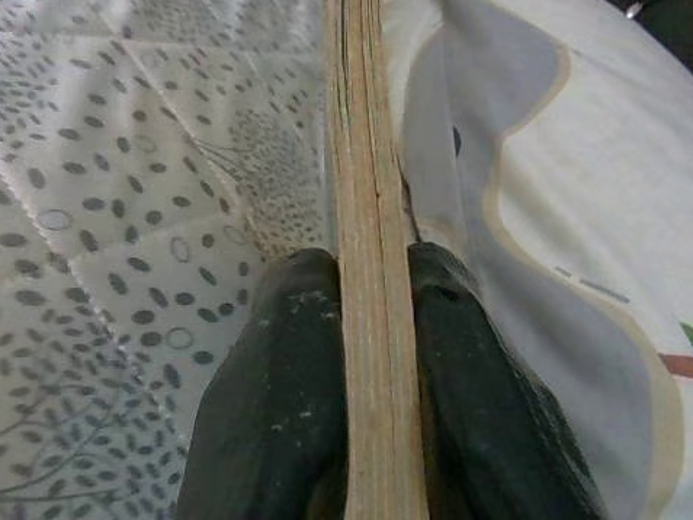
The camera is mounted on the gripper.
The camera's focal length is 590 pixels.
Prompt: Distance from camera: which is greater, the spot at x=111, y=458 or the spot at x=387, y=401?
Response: the spot at x=111, y=458

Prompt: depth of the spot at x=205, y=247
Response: about 231 millimetres

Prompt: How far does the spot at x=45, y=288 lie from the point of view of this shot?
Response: about 174 millimetres

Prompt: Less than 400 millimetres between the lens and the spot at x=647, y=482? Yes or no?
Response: yes

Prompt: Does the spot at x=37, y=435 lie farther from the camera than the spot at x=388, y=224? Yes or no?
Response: yes

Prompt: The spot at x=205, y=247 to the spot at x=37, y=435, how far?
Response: about 97 millimetres

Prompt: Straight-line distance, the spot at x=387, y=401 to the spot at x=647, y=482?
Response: about 199 millimetres

